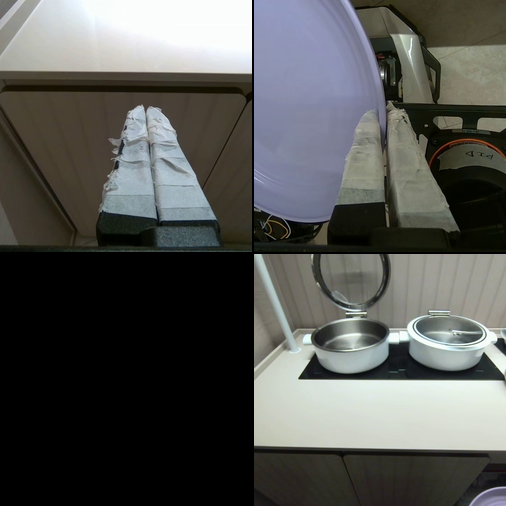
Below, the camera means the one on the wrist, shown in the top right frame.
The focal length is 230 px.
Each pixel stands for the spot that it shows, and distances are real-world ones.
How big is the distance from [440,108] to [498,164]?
3.60 inches

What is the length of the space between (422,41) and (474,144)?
2.145ft

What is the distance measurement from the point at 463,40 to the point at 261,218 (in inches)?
35.07

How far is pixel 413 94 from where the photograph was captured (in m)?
0.825

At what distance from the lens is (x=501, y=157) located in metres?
0.253

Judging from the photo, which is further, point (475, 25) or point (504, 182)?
point (475, 25)

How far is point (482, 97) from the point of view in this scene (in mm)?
976

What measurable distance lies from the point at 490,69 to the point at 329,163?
0.905m

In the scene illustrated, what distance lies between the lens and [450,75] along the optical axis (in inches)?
38.24

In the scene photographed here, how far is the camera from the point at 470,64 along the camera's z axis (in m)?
0.930

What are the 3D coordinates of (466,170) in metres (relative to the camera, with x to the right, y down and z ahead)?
(0.082, 0.043, 0.223)

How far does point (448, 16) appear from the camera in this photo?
34.39 inches

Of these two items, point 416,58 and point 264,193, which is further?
point 416,58

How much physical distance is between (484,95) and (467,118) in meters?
0.772

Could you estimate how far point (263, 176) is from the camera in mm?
220

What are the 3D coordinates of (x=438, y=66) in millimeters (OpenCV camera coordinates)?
(207, -213, 821)

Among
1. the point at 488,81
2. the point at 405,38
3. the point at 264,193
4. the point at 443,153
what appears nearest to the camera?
the point at 264,193

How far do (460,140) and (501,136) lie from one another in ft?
0.163

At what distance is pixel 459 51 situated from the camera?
0.920 metres

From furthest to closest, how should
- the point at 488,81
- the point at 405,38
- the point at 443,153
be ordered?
1. the point at 488,81
2. the point at 405,38
3. the point at 443,153

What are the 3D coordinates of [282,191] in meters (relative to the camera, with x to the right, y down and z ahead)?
(-0.097, 0.065, 0.215)

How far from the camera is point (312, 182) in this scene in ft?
0.676

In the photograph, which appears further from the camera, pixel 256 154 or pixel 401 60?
pixel 401 60
